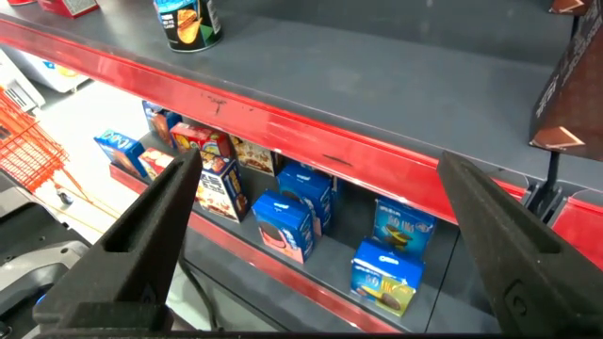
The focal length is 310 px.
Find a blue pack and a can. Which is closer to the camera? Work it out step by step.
Blue pack: pixel (386, 271), depth ≈ 45.8 cm
Can: pixel (189, 20), depth ≈ 33.0 cm
Compare the depths: 33.0 < 45.8
Closer: can
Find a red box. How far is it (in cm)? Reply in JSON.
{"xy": [202, 137], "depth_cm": 75.1}
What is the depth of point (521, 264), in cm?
7.8
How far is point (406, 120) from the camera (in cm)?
24.3
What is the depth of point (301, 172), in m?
0.593
